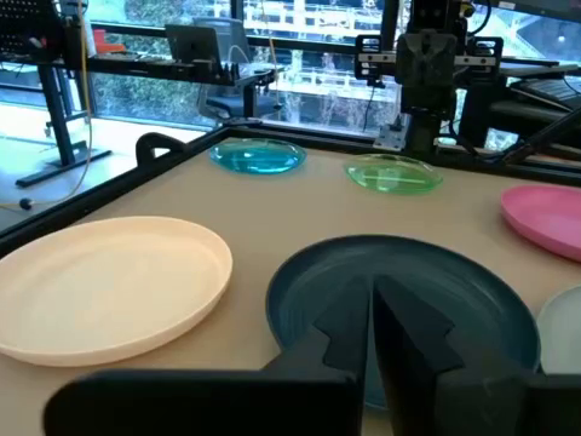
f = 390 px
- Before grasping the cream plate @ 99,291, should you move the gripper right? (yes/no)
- no
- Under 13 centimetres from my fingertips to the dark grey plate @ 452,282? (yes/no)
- no
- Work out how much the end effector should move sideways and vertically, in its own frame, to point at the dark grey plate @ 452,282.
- The gripper should go 9.4 centimetres right and 11.0 centimetres down.
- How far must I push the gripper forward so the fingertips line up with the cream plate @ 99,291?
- Something like 18.3 centimetres.
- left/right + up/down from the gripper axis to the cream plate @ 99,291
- To line the gripper up with the cream plate @ 99,291 in its own frame, it should move 20.0 centimetres left and 10.7 centimetres down.
